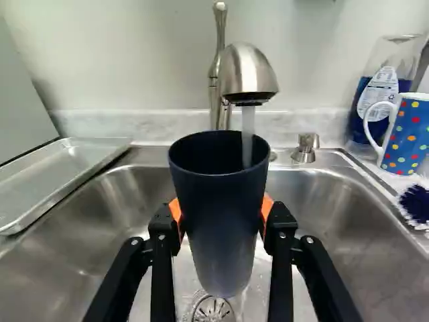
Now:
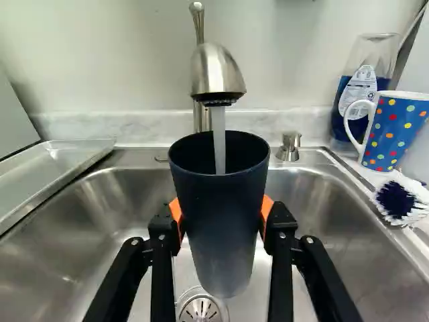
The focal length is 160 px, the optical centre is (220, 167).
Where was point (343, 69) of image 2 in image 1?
[363, 70]
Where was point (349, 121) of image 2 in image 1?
[369, 122]
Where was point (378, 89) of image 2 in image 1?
[399, 91]
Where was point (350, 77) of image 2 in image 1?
[370, 78]
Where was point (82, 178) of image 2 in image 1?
[100, 175]
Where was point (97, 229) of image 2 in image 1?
[114, 224]
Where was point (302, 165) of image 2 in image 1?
[319, 166]
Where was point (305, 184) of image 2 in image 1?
[323, 186]
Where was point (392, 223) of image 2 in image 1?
[416, 228]
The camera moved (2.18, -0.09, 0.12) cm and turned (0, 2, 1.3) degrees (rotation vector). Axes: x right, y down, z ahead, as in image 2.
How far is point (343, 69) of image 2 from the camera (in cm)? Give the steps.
Same point in image 1: (363, 70)
Lens distortion: small
Without the rotation = (363, 70) rotated by (0, -2, -1.3) degrees = (351, 70)
Parallax in x = 351 - 343 = 8 px, too small to triangulate
Depth by eye ≈ 36.9 cm
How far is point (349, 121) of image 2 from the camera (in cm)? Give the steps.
Same point in image 1: (369, 122)
Lens distortion: small
Without the rotation = (369, 122) rotated by (0, -2, -1.3) degrees = (358, 120)
Parallax in x = 358 - 349 = 9 px, too small to triangulate
Depth by eye ≈ 34.7 cm
